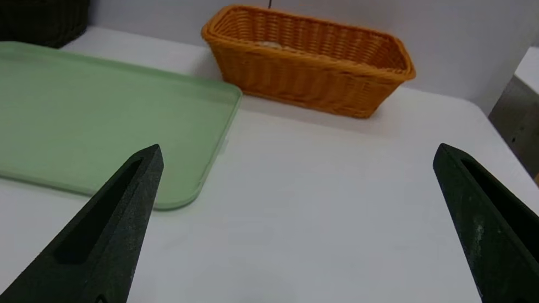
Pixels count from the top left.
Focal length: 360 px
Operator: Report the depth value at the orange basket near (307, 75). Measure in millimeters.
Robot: About 477 mm
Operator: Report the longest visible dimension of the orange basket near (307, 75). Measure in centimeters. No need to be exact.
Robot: About 27 cm
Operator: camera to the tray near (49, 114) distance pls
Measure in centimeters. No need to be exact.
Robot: About 42 cm
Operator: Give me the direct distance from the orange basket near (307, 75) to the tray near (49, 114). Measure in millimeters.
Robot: About 322 mm
